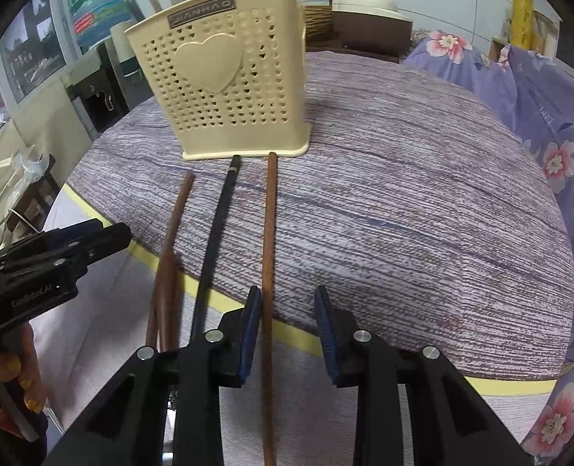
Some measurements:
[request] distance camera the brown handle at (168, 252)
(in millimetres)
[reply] 148 mm.
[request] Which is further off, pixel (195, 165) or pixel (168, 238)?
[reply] Pixel (195, 165).
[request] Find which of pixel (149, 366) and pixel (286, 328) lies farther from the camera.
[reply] Pixel (286, 328).
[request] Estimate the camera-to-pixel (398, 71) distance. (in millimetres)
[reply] 345 mm.
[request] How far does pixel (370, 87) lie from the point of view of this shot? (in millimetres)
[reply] 288 mm.
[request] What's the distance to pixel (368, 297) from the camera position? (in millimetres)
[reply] 124 mm.
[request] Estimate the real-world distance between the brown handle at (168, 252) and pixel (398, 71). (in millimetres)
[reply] 502 mm.
